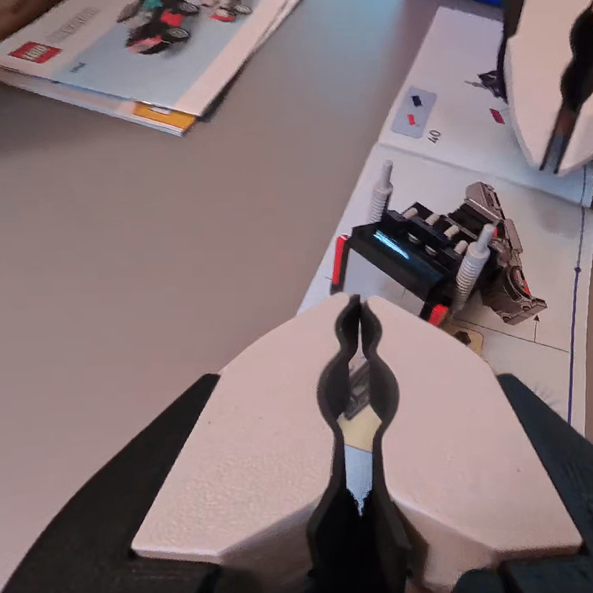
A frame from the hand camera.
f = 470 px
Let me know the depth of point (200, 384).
About 96 mm from the camera.
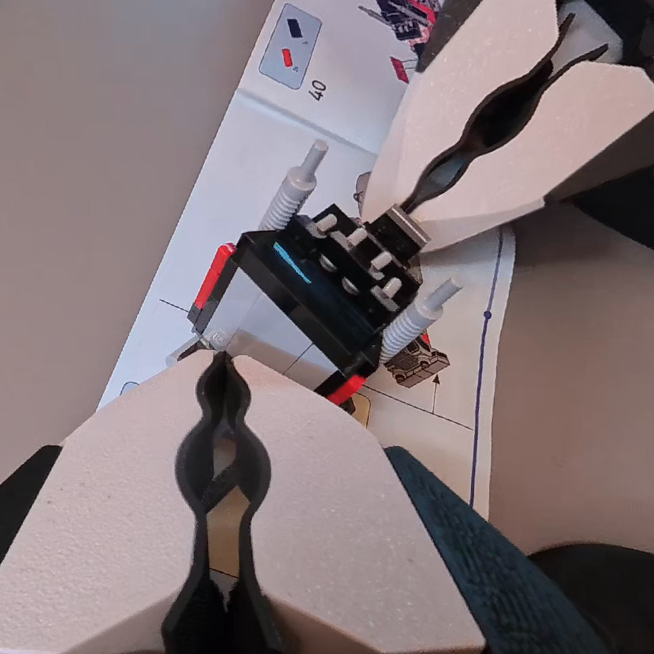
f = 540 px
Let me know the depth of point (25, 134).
About 173 mm from the camera.
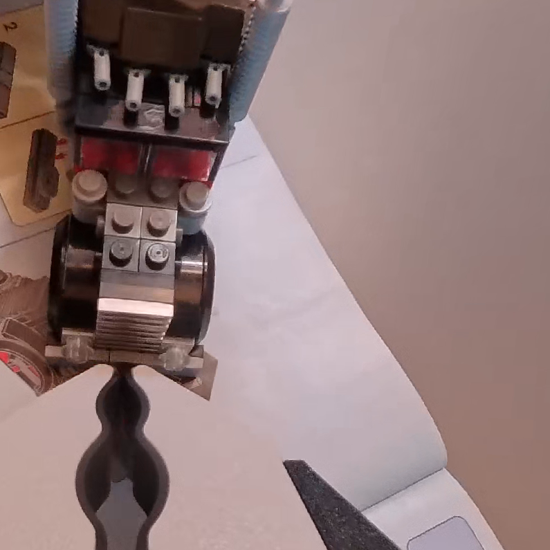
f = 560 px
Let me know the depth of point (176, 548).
About 72 mm from the camera.
